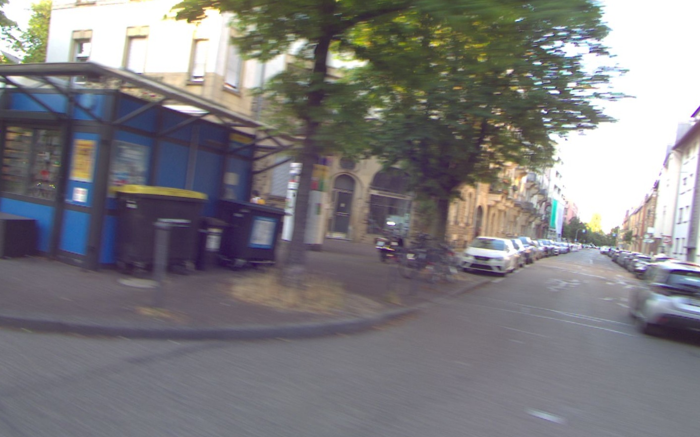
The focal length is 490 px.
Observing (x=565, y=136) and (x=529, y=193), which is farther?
(x=529, y=193)

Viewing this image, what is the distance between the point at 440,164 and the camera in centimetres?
1484

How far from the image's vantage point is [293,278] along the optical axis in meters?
7.56

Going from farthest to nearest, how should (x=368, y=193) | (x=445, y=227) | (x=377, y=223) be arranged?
(x=377, y=223) > (x=368, y=193) > (x=445, y=227)

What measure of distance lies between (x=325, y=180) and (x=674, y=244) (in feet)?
149

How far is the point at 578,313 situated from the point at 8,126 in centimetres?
1239

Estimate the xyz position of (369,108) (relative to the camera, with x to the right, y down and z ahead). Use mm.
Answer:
(283, -1603, 7408)

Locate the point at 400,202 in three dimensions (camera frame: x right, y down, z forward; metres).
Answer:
(2.79, -0.82, 27.03)

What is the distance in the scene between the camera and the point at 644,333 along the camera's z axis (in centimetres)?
1004

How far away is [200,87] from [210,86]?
48cm

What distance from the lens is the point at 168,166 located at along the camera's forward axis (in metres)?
8.34

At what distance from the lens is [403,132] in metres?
11.9

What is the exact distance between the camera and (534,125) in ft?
44.3

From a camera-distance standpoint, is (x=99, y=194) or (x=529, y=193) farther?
(x=529, y=193)

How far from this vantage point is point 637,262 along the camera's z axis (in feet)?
116

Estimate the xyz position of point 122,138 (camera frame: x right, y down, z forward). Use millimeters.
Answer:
(-3511, -1178, 7446)

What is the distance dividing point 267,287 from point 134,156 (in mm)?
2994

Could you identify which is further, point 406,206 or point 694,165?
point 694,165

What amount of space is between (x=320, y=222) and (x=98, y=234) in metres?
10.0

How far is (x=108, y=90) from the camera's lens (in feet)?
23.5

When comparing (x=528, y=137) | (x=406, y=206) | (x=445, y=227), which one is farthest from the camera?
(x=406, y=206)

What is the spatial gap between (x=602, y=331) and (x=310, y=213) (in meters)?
6.37

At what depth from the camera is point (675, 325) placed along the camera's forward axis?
31.2 feet
